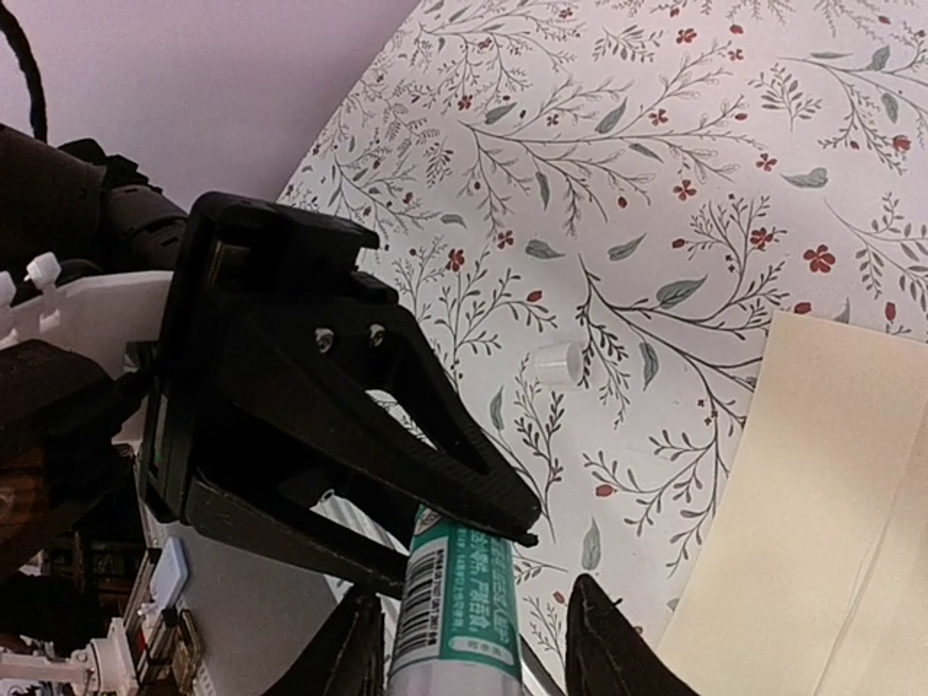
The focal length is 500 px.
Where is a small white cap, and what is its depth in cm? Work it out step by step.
Position in the image: (558, 363)
Opposite edges: (532, 363), (580, 363)
Span in the image = 580 - 532 = 48 px
Actual span: about 2.9 cm
Depth = focal length * actual span / span in the image = 500 * 2.9 / 48 = 30.2 cm
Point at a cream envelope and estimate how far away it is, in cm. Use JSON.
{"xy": [788, 612], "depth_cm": 18.2}
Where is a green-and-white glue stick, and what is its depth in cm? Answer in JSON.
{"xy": [456, 648], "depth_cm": 6.6}
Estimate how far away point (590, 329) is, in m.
0.292
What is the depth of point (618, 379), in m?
0.274
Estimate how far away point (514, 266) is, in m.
0.341
